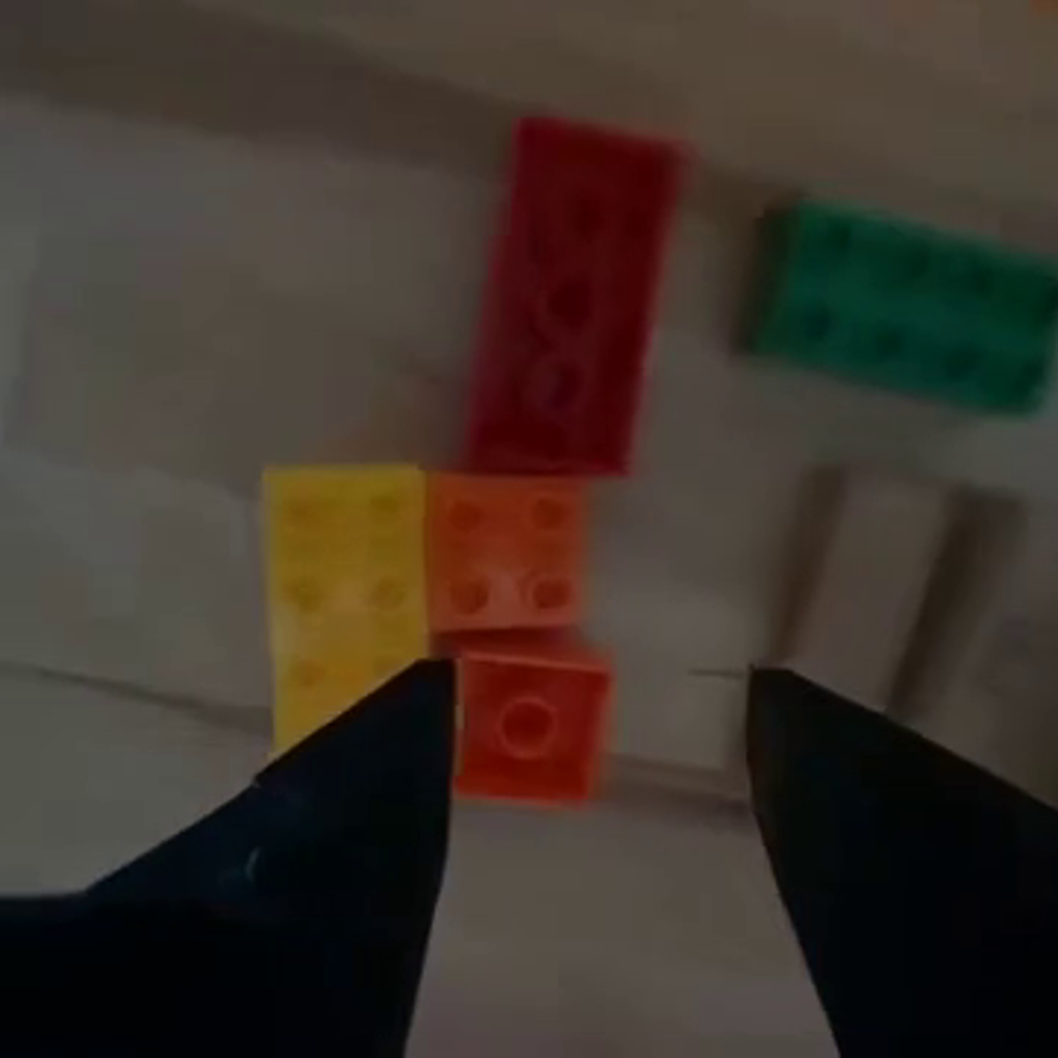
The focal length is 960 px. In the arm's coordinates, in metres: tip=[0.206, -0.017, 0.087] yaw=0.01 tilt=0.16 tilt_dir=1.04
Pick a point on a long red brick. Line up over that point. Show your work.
Long red brick: pixel (571, 295)
Going straight down, the gripper lands at: (538, 533)
Error right in the image ~ 0.006 m
Error up in the image ~ 0.046 m
Image right, in the arm's axes = (cos(yaw), sin(yaw)) = (cos(0.01), sin(0.01)) = (1.000, 0.010)
Image up, in the arm's axes = (-sin(yaw), cos(yaw)) = (-0.010, 1.000)
Move = error right * image right + error up * image up = 0.006 * (1.000, 0.010) + 0.046 * (-0.010, 1.000) = (0.006, 0.046) m
New position = tip + move = (0.206, -0.017) + (0.006, 0.046) = (0.212, 0.029) m
Distance to move = sqrt(0.006**2 + 0.046**2) = 0.046 m
Lined up before moving (within 0.02 m)? 0.046 >= 0.02, so no
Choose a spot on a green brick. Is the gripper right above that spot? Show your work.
Green brick: pixel (915, 307)
Going straight down, the gripper lands at: (538, 533)
Error right in the image ~ 0.077 m
Error up in the image ~ 0.044 m
Image right, in the arm's axes = (cos(yaw), sin(yaw)) = (cos(0.01), sin(0.01)) = (1.000, 0.010)
Image up, in the arm's axes = (-sin(yaw), cos(yaw)) = (-0.010, 1.000)
Move = error right * image right + error up * image up = 0.077 * (1.000, 0.010) + 0.044 * (-0.010, 1.000) = (0.077, 0.045) m
New position = tip + move = (0.206, -0.017) + (0.077, 0.045) = (0.283, 0.028) m
Distance to move = sqrt(0.077**2 + 0.045**2) = 0.089 m
Lined up (within 0.02 m)? 0.089 >= 0.02, so no
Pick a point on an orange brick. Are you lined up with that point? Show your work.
Orange brick: pixel (527, 724)
Going straight down, the gripper lands at: (538, 533)
Error right in the image ~ -0.002 m
Error up in the image ~ -0.040 m
Image right, in the arm's axes = (cos(yaw), sin(yaw)) = (cos(0.01), sin(0.01)) = (1.000, 0.010)
Image up, in the arm's axes = (-sin(yaw), cos(yaw)) = (-0.010, 1.000)
Move = error right * image right + error up * image up = -0.002 * (1.000, 0.010) + (-0.040) * (-0.010, 1.000) = (-0.002, -0.040) m
New position = tip + move = (0.206, -0.017) + (-0.002, -0.040) = (0.204, -0.057) m
Distance to move = sqrt((-0.002)**2 + (-0.040)**2) = 0.040 m
Lined up (within 0.02 m)? 0.040 >= 0.02, so no
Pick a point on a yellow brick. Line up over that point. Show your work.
Yellow brick: pixel (342, 598)
Going straight down, the gripper lands at: (538, 533)
Error right in the image ~ -0.039 m
Error up in the image ~ -0.013 m
Image right, in the arm's axes = (cos(yaw), sin(yaw)) = (cos(0.01), sin(0.01)) = (1.000, 0.010)
Image up, in the arm's axes = (-sin(yaw), cos(yaw)) = (-0.010, 1.000)
Move = error right * image right + error up * image up = -0.039 * (1.000, 0.010) + (-0.013) * (-0.010, 1.000) = (-0.039, -0.013) m
New position = tip + move = (0.206, -0.017) + (-0.039, -0.013) = (0.167, -0.030) m
Distance to move = sqrt((-0.039)**2 + (-0.013)**2) = 0.041 m
Lined up before moving (within 0.02 m)? 0.041 >= 0.02, so no
